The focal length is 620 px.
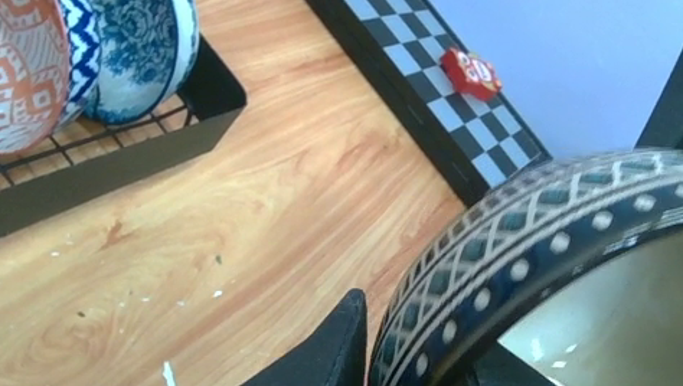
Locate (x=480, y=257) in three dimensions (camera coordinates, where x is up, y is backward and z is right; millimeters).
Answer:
(-11, -102, 23)

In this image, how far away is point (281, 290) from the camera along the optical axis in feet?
1.431

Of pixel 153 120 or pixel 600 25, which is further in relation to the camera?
pixel 600 25

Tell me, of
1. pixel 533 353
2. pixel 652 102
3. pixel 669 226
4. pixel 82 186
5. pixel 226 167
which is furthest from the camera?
pixel 652 102

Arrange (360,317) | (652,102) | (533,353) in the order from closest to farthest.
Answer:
(360,317)
(533,353)
(652,102)

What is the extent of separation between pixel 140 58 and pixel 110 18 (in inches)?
1.27

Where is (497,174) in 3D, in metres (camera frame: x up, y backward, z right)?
(0.018, -0.624, 0.160)

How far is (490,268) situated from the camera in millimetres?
98

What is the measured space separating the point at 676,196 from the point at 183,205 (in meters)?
0.372

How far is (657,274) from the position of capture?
14.3 cm

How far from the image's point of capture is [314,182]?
0.517 meters

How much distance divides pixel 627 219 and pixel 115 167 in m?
0.313

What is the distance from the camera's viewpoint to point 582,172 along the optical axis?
108mm

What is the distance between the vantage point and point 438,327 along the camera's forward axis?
9.9 cm

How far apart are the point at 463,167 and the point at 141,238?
32.9cm

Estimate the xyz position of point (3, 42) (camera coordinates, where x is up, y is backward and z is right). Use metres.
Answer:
(0.085, -0.377, -0.191)

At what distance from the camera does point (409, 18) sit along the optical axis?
696 millimetres

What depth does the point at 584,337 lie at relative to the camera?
0.153 metres

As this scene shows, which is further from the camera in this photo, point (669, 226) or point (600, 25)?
point (600, 25)

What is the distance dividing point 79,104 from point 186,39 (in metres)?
0.071

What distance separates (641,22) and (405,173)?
337mm

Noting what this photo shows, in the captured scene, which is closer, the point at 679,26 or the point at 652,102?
the point at 679,26

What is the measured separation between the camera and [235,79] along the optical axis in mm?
422
